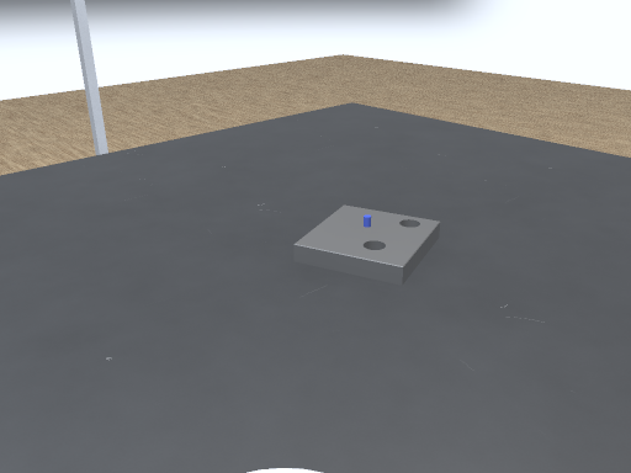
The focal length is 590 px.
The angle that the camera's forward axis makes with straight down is 66°.
